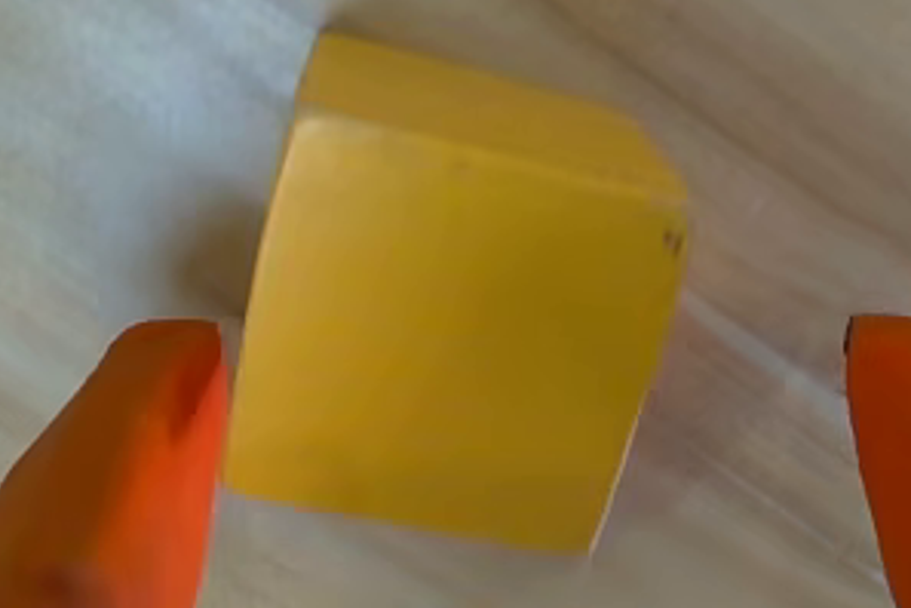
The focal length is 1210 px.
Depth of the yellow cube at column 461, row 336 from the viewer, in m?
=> About 0.114 meters from the camera.
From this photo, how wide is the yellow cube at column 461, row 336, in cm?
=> roughly 3.9 centimeters
